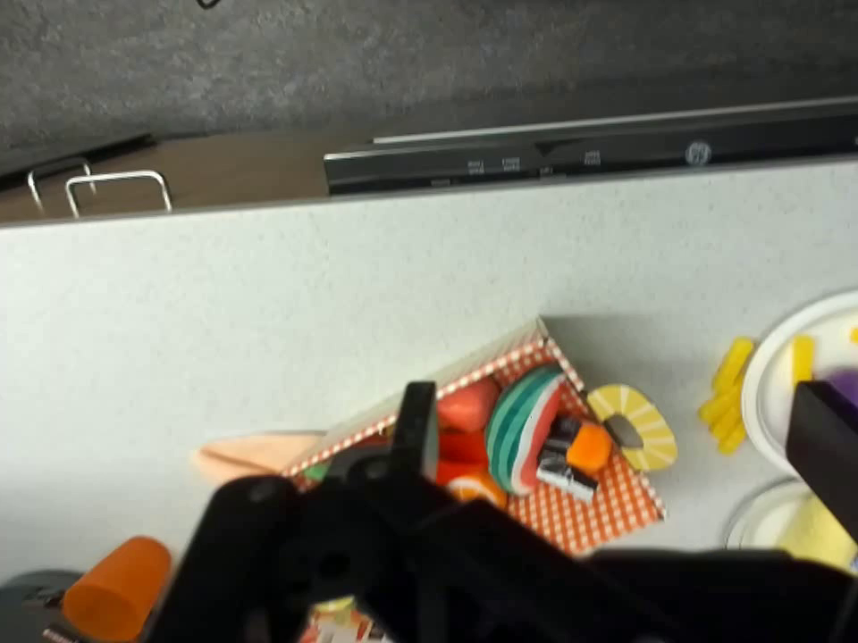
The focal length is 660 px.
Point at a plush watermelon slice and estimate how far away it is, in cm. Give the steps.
Location: (515, 432)
Edge pixels: (492, 413), (549, 435)
Size in pixels = sqrt((549 - 492)^2 + (435 - 413)^2) = 61 px
Physical size ≈ 5.0 cm
Distance from the camera = focal length * physical size / size in pixels = 660 * 5.0 / 61 = 54.1 cm
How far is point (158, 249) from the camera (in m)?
0.56
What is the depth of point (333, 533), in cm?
11.2
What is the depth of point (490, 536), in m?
0.09
